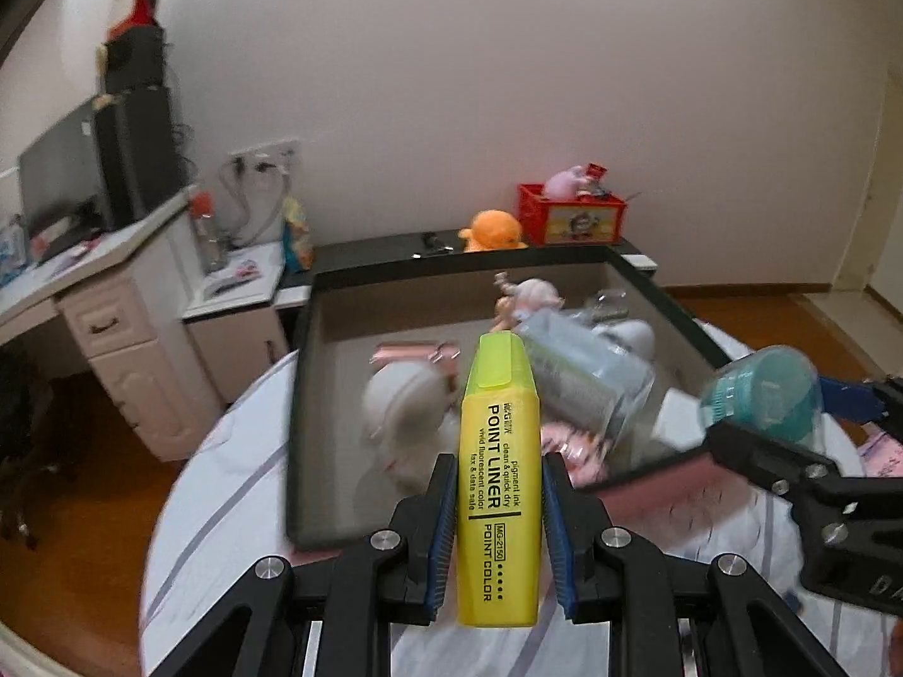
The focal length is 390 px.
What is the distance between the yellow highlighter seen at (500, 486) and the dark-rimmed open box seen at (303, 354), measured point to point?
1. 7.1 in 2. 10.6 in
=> 1
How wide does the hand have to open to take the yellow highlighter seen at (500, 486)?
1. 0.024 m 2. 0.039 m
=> 1
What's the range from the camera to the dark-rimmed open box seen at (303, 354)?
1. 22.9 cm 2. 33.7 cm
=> 1
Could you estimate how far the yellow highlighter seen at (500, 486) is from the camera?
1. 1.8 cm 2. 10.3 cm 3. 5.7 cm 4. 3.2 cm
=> 2
